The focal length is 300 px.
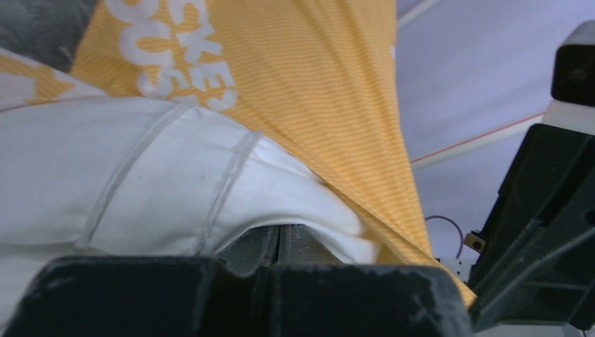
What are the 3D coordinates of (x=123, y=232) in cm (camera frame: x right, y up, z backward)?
(-6.6, -2.3, -11.5)

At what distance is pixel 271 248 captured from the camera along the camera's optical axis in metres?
0.088

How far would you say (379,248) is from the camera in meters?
0.142

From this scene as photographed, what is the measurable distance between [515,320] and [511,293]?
0.92 inches

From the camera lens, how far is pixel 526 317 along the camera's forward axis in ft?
0.506

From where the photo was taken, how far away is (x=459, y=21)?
0.670m

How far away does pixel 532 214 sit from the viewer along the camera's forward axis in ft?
0.517

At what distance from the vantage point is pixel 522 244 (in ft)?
0.489

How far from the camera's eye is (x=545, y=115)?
0.621 feet

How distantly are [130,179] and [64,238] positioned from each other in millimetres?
31

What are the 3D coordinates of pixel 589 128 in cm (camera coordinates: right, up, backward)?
(16.6, 2.4, -17.0)

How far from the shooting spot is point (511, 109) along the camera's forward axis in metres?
0.670

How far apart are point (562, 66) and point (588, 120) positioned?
3.6cm

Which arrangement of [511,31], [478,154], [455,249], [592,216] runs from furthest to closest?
[455,249] → [478,154] → [511,31] → [592,216]

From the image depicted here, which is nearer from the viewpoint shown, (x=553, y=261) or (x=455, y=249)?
(x=553, y=261)

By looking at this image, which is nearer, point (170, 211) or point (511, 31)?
point (170, 211)

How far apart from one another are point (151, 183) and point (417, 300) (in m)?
0.112
